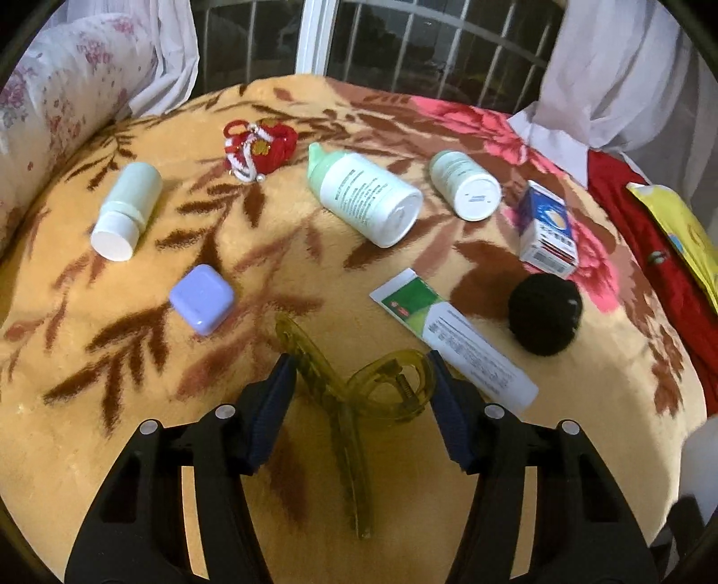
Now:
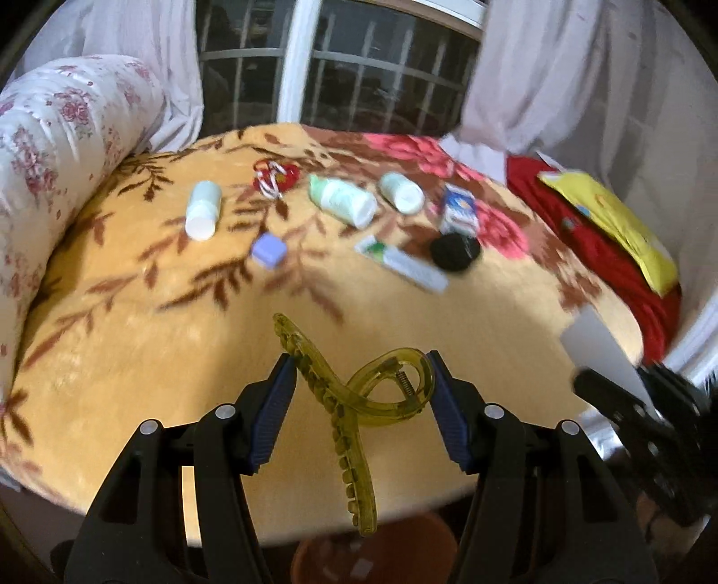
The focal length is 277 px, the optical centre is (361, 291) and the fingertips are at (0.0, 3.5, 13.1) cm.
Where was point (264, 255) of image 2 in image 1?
[185, 312]
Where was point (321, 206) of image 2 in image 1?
[321, 200]
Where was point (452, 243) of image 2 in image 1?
[552, 302]
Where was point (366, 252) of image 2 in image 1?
[392, 307]
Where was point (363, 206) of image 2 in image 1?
[396, 205]
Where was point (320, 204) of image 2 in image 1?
[320, 196]
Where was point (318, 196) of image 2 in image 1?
[317, 181]
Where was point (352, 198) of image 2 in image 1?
[378, 189]
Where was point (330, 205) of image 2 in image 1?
[337, 199]
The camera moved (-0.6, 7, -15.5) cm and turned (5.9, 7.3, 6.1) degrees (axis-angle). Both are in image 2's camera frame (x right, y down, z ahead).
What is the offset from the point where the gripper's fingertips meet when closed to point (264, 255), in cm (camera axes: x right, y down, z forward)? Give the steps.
Match in image 1: (185, 312)
Lens distortion: too large to triangulate
Depth ≈ 26.3 cm
Right of the camera ≈ -9.6 cm
Down from the camera ≈ -3.6 cm
Offset = (right, down, depth) - fingertips = (-9.6, -3.6, 26.3) - (0.0, 3.5, 13.1) = (-9.6, -7.1, 13.2) cm
If I closed now, would that point be between the fingertips? no
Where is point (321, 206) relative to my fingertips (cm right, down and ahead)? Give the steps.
Match in image 1: (321, 200)
Lens distortion: small
Corrected for the turn = (321, 200) rotated by (-5.9, -7.3, -6.1) degrees = (278, 235)
Parallax in x = 278 - 321 = -43 px
Pixels from centre = 278 - 361 = -83 px
Depth = (focal length × move right - pixels from centre × move ahead) / parallax = (277 × (-0.6) - (-83) × (-15.5)) / (-43) = (-166.2 - 1286.5) / (-43) = -1452.7 / (-43) = 33.8 cm
Right of the camera ≈ -5.1 cm
Down from the camera ≈ -10.8 cm
Offset = (right, down, depth) - fingertips = (-5.1, -10.8, 33.8) - (0.0, 3.5, 13.1) = (-5.1, -14.3, 20.7) cm
If I closed now, would that point be between the fingertips? no
